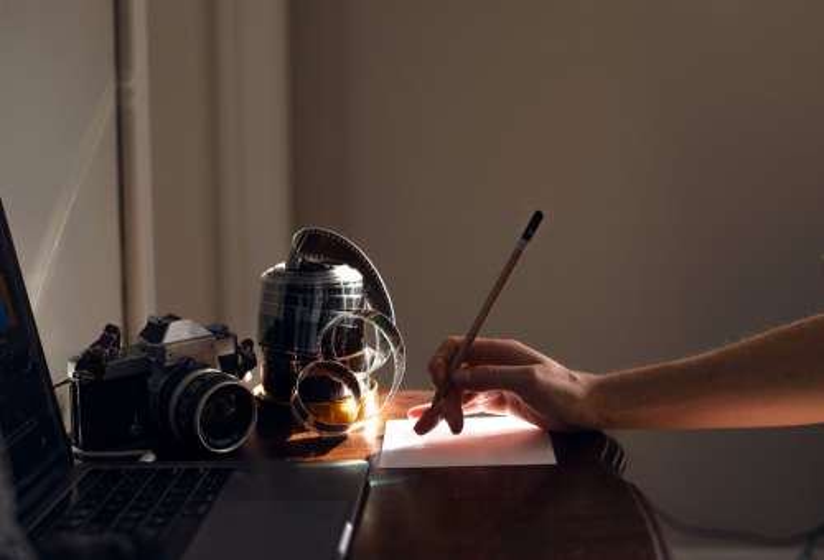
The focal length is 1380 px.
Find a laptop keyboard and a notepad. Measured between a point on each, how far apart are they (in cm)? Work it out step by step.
Laptop keyboard: at (137, 499), depth: about 94.0 cm
Notepad: at (467, 443), depth: about 108.9 cm
Offset in the image plane: about 23.1 cm
Depth offset = 108.9 - 94.0 = 14.9 cm
Straight-line distance = sqrt(offset in the image plane^2 + depth offset^2) = sqrt(23.1^2 + 14.9^2) = 27.5 cm
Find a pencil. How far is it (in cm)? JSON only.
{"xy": [488, 305], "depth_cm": 110.2}
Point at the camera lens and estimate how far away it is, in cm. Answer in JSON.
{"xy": [211, 410], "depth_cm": 108.2}
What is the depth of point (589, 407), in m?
1.10
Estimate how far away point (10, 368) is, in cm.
96.2
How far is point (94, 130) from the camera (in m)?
1.31
